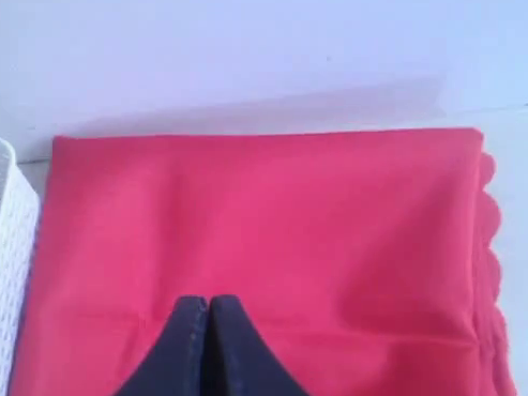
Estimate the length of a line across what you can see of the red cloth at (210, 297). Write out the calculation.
Real size ≈ 27.9 cm
Edges: (28, 297), (498, 297)
Apparent size = 498 - 28 = 470 px
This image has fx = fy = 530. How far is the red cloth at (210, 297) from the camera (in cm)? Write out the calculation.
Distance from the camera = focal length * real size / apparent size = 530 * 27.9 / 470 = 31.5 cm
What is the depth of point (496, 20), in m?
0.289
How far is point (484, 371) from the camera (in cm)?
28.3
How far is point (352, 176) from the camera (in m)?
0.320
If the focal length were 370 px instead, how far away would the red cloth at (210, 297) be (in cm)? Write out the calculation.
Distance from the camera = focal length * real size / apparent size = 370 * 27.9 / 470 = 22.0 cm
